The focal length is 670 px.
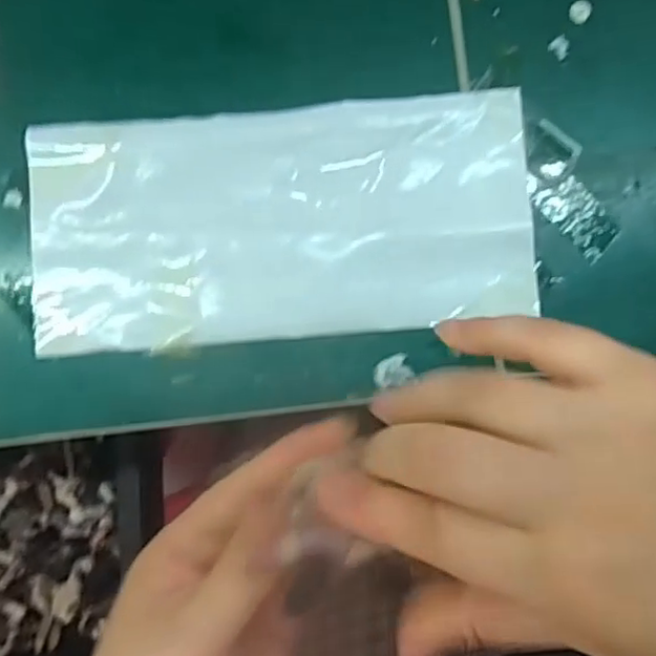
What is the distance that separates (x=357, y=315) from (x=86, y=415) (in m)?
0.124

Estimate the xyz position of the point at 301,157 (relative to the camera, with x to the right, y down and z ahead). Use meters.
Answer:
(-0.009, -0.074, 0.285)

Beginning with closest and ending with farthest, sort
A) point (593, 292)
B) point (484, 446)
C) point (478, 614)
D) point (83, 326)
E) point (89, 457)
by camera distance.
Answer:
1. point (484, 446)
2. point (478, 614)
3. point (593, 292)
4. point (83, 326)
5. point (89, 457)

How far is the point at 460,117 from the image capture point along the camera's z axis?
27.8 cm

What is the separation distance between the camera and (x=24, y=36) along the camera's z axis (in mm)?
309

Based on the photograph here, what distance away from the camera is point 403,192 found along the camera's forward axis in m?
0.283

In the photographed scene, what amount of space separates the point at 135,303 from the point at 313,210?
3.40 inches

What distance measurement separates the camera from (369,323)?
0.944 ft

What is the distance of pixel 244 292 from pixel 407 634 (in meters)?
0.150

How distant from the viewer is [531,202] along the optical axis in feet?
0.896

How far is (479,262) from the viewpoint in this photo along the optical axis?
278 millimetres

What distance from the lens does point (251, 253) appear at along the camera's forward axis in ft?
0.954

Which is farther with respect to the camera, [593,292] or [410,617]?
[593,292]

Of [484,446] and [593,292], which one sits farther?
[593,292]

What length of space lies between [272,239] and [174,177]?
49 mm

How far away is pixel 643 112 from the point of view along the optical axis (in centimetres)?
26.8

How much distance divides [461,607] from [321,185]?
17.2 cm

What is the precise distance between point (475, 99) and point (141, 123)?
146 millimetres

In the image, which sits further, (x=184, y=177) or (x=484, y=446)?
(x=184, y=177)

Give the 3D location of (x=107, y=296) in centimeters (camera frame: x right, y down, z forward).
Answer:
(-9.2, -1.5, 30.2)

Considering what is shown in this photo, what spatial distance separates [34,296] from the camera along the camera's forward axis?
30.8 centimetres

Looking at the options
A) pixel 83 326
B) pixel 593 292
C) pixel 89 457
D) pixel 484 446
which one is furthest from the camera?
pixel 89 457

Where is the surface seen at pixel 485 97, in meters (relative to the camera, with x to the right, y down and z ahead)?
(0.069, -0.101, 0.277)
